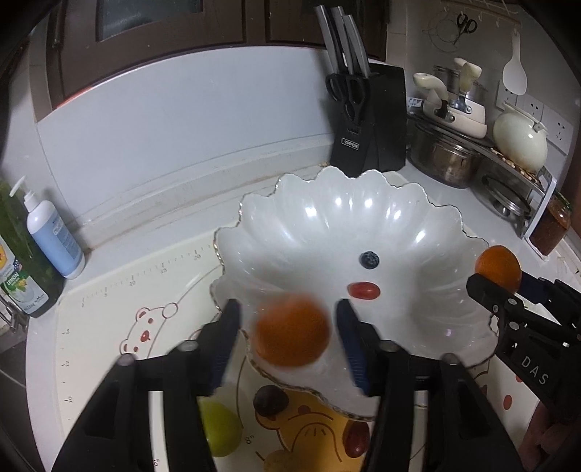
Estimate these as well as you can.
If I'm looking through this camera, how far away is pixel (131, 327)?
Answer:
0.195 metres
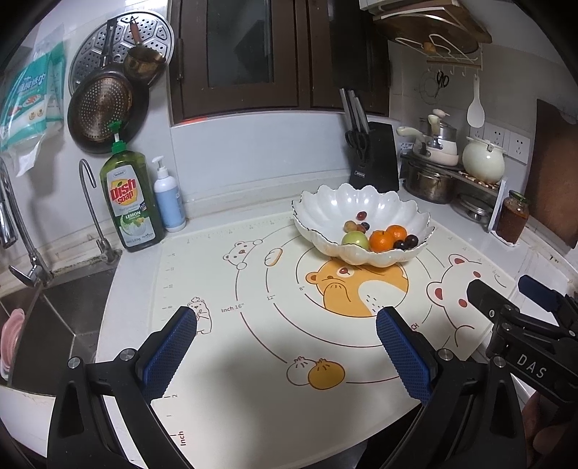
If I'm looking through this camera, how far away is pixel (350, 151)?
Answer:
0.663 metres
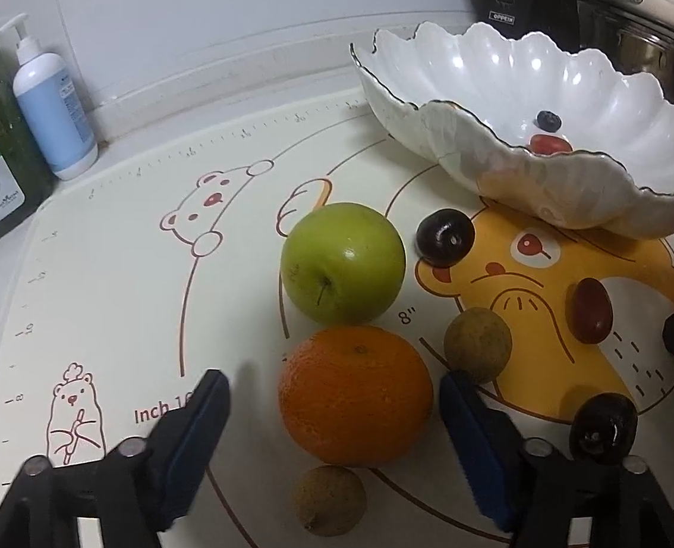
If I'm looking through this camera, how far away is pixel (300, 214)?
Answer:
0.207 metres
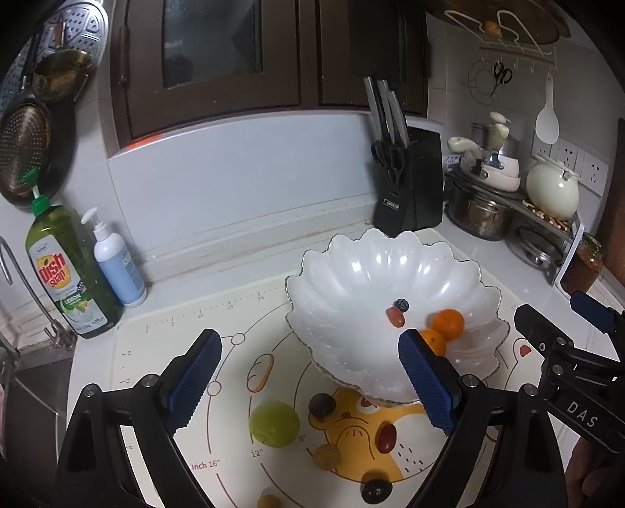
If I'm looking through this camera, how far away is pixel (277, 238)?
Answer:
0.476 metres
